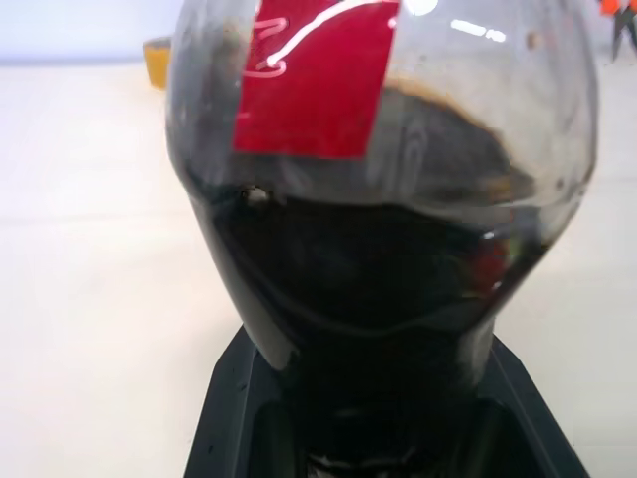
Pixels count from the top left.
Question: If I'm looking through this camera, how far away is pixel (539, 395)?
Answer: Pixel (539, 395) is at a depth of 2.6 inches.

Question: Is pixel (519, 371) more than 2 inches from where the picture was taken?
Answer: Yes.

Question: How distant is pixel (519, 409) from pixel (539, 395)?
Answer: A straight line from pixel (539, 395) to pixel (519, 409) would be 0.2 inches long.

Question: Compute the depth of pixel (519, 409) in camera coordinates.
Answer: The camera's distance to pixel (519, 409) comes out to 2.5 inches.

